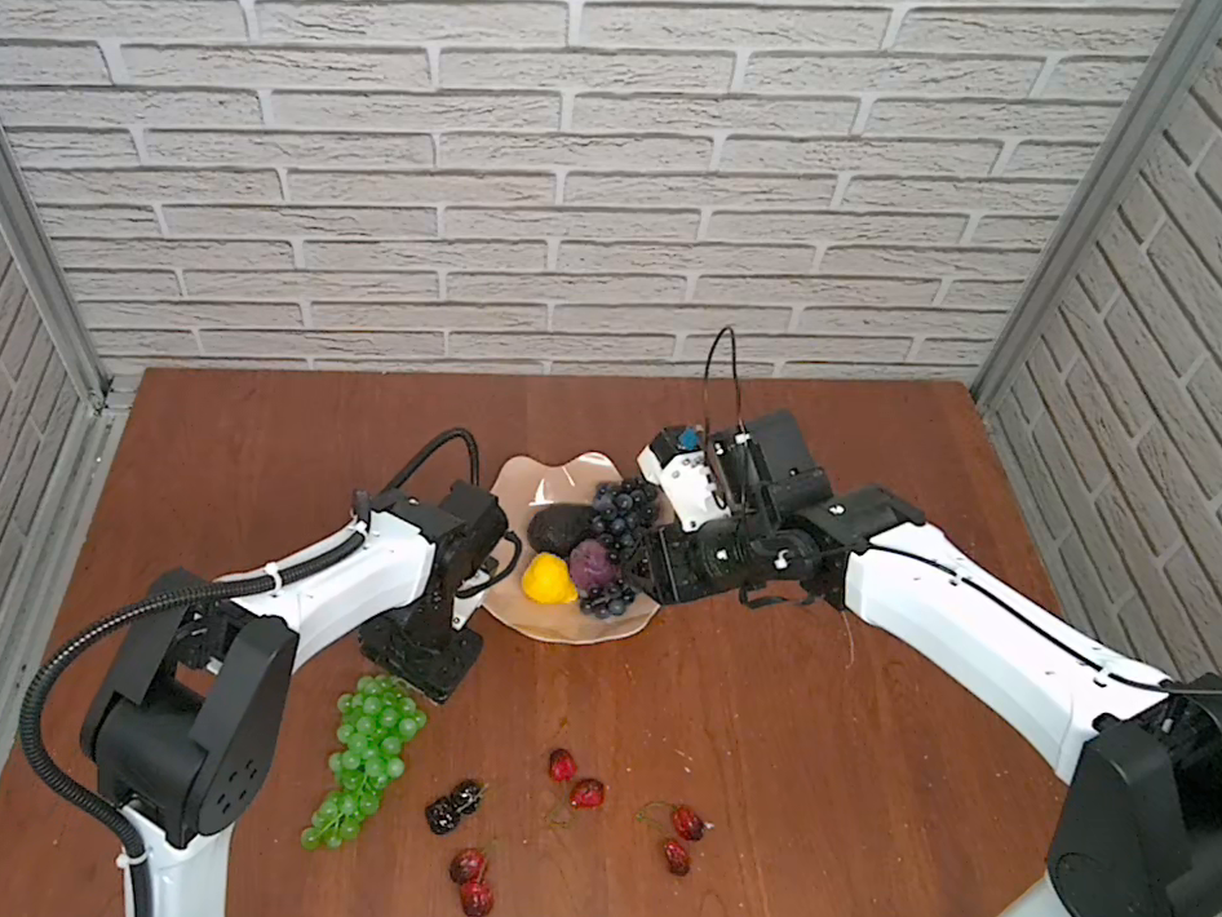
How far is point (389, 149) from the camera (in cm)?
102.3
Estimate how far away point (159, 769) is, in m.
0.511
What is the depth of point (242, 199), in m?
1.072
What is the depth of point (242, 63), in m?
0.949
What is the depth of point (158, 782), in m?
0.512
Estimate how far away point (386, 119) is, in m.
0.997
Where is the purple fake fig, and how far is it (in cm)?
(590, 563), 100.1 cm
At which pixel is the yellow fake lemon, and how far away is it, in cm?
(547, 576), 99.9 cm
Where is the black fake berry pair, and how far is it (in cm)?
(443, 814), 86.1 cm
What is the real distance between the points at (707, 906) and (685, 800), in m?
0.095
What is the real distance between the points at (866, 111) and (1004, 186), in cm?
20.3
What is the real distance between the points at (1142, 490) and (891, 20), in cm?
55.1
